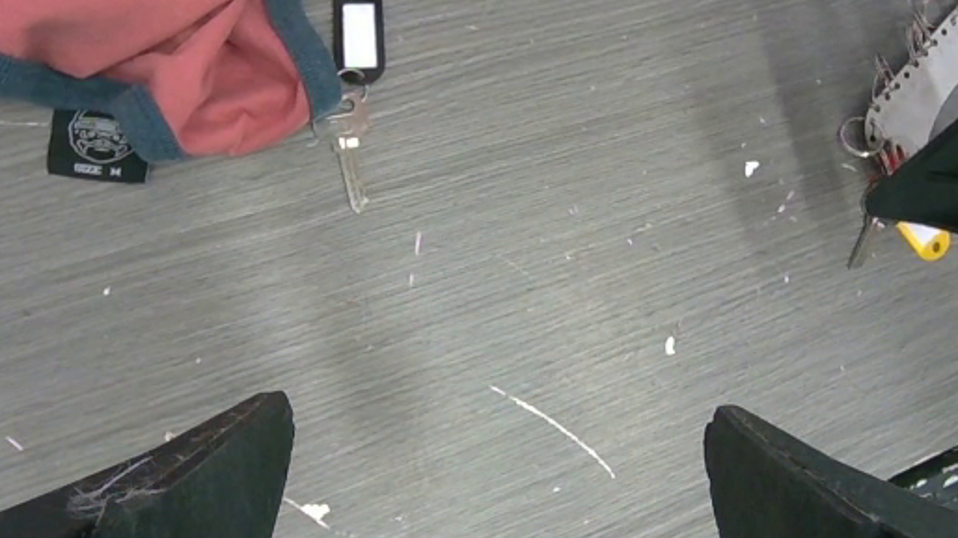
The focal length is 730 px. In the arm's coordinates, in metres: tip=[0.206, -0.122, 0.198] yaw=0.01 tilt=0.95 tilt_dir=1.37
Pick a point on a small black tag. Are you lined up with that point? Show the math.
Small black tag: at (90, 147)
Spot straight below the gripper: (384, 380)
Error right in the picture ~ -0.121 m
Error up in the picture ~ 0.094 m
Picture right, in the arm's axes = (cos(yaw), sin(yaw)) = (cos(0.01), sin(0.01)) = (1.000, 0.010)
Picture up, in the arm's axes = (-sin(yaw), cos(yaw)) = (-0.010, 1.000)
Move = error right * picture right + error up * picture up = -0.121 * (1.000, 0.010) + 0.094 * (-0.010, 1.000) = (-0.122, 0.093) m
Target = tip + move = (0.206, -0.122) + (-0.122, 0.093) = (0.084, -0.029) m
Length of the move = sqrt((-0.122)**2 + 0.093**2) = 0.153 m
Lined up (within 0.02 m)? 0.153 >= 0.02, so no
